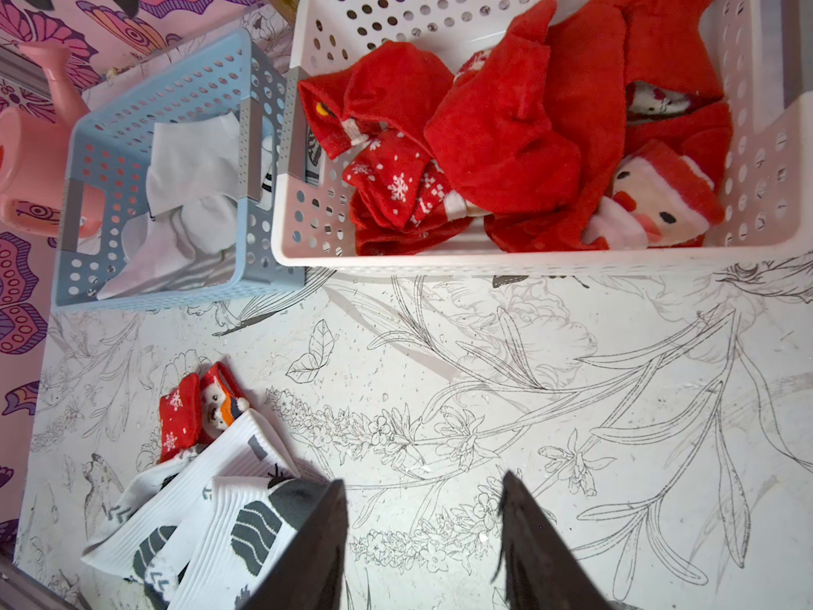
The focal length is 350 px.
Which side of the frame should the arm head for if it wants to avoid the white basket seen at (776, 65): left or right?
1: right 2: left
2
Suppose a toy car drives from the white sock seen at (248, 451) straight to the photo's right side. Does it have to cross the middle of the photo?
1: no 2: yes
2
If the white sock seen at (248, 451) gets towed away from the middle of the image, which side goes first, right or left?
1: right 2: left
2
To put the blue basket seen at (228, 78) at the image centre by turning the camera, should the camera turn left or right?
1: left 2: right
1
